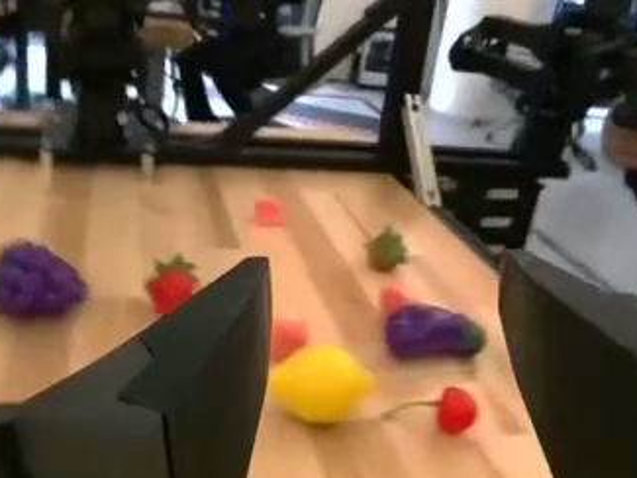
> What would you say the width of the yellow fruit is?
4.7 centimeters
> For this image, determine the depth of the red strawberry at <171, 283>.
44.8 centimeters
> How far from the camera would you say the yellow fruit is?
35.9 centimeters
